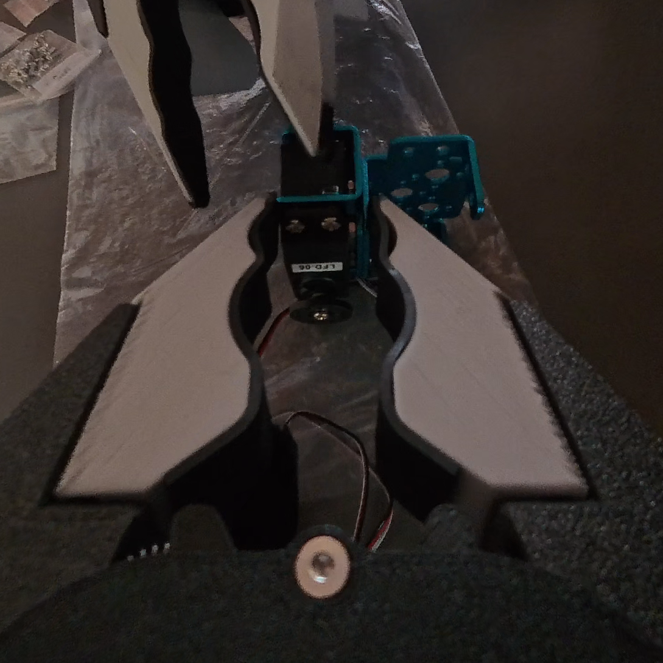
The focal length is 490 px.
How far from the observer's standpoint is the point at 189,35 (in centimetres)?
15.8

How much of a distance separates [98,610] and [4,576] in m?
0.01

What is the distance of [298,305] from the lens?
0.16m

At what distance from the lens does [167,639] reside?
52mm

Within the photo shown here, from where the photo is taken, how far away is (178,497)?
0.07m

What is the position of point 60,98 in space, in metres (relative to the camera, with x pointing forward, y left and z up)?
(0.233, 0.139, 0.121)

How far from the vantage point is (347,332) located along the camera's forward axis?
0.18m

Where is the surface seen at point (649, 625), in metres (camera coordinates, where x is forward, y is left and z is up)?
(0.057, -0.033, -0.029)

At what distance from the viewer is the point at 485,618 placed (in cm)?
5.4

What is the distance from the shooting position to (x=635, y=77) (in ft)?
0.67

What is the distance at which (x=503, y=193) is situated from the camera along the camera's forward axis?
193 mm

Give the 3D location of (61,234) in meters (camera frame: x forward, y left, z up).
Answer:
(0.208, 0.118, 0.045)

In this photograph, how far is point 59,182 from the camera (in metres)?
0.22
